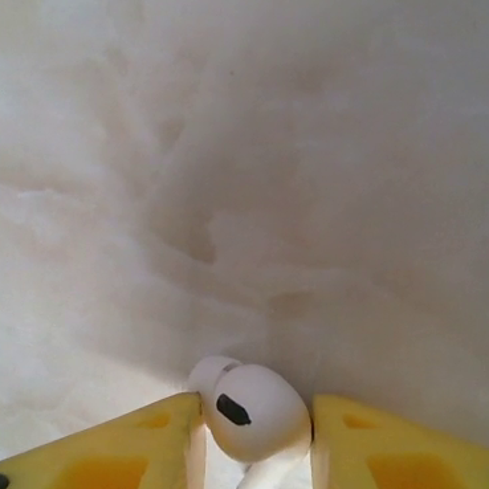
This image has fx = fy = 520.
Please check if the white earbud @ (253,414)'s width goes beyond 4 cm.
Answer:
no
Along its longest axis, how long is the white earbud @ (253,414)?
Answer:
approx. 2.4 cm
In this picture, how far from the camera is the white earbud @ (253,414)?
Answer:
approx. 8.3 cm
